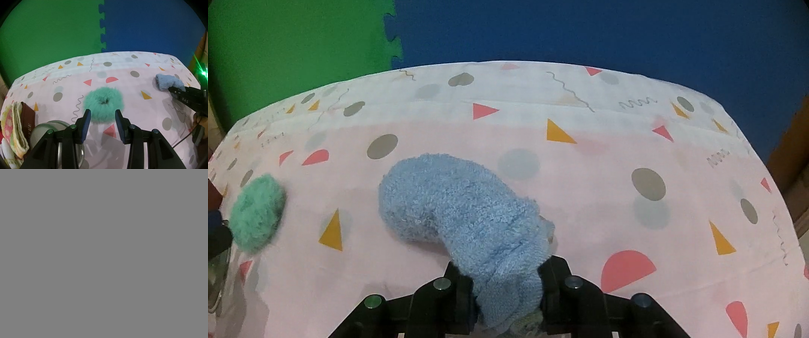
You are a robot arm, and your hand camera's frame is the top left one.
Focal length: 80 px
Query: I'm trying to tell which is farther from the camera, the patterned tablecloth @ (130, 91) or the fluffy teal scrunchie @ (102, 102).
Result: Between the patterned tablecloth @ (130, 91) and the fluffy teal scrunchie @ (102, 102), the one lying at greater depth is the patterned tablecloth.
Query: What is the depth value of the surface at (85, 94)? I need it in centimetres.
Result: The z-distance from the camera to the surface at (85, 94) is 19.5 centimetres.
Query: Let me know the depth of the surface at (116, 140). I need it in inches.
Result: The surface at (116, 140) has a depth from the camera of 4.8 inches.
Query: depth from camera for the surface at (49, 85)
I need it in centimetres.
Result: Along the camera's viewing axis, the surface at (49, 85) is 22.4 centimetres out.
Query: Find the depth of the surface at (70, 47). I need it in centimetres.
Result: The surface at (70, 47) appears at a camera distance of 29.9 centimetres.
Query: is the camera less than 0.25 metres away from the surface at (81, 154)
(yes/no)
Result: yes
